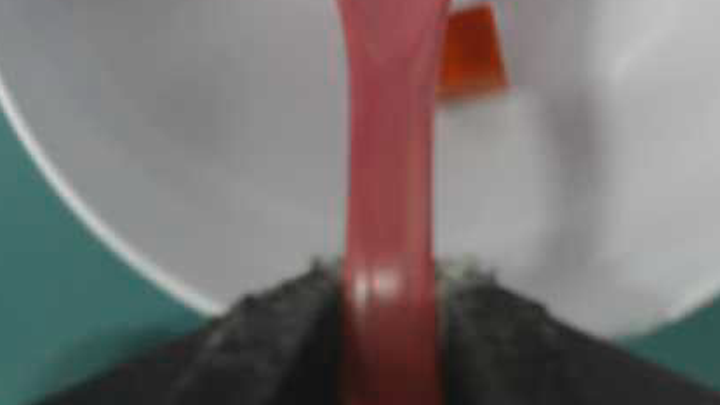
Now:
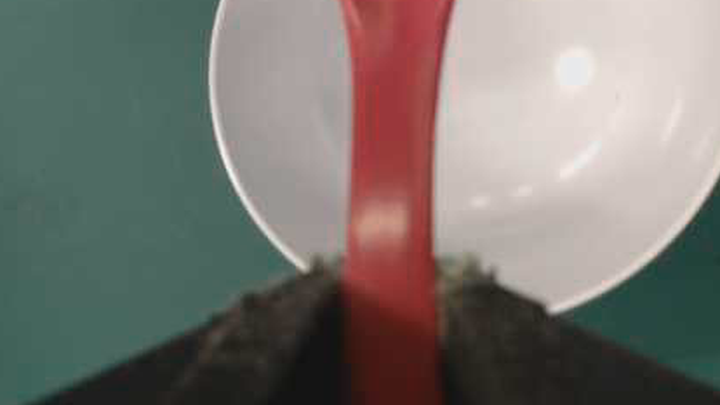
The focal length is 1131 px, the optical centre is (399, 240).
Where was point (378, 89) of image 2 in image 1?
moved
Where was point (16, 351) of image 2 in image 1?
out of view
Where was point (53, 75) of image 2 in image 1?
out of view
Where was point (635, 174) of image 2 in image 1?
[713, 58]
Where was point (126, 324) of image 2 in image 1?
out of view
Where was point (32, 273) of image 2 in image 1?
out of view
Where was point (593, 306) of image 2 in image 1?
hidden
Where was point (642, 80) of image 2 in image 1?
out of view
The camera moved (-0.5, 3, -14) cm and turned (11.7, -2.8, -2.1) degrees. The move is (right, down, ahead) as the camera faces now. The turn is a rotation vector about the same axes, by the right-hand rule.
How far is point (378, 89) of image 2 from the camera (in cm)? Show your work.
Match in image 1: it moved, so can't triangulate
Estimated depth ≈ 16.1 cm
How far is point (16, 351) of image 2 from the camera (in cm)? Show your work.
Match in image 1: out of view, so can't triangulate
Estimated depth ≈ 39.8 cm
